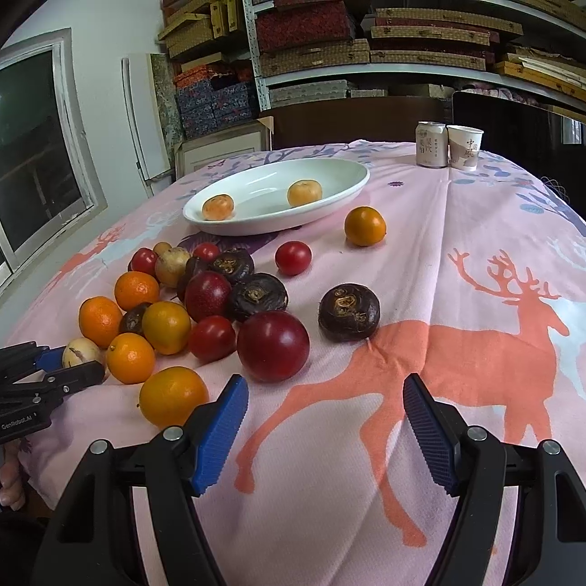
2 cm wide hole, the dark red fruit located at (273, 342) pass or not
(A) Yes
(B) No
(B) No
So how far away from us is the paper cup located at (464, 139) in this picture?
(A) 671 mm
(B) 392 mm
(B) 392 mm
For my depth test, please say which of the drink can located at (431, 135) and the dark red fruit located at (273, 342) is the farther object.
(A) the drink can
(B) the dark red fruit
(A) the drink can
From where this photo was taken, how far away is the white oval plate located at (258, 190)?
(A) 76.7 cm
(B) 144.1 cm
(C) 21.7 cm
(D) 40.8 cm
(D) 40.8 cm
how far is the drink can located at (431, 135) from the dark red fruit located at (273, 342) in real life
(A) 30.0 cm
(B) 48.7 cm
(B) 48.7 cm
